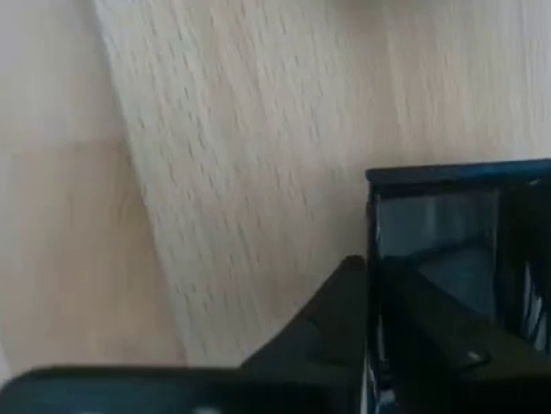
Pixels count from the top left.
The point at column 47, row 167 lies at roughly 13 centimetres from the camera.
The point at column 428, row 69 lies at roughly 14 centimetres from the camera.
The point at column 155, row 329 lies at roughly 14 centimetres from the camera.
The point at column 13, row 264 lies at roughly 13 centimetres from the camera.
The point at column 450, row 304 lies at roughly 7 centimetres from the camera.
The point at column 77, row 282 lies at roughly 13 centimetres from the camera.
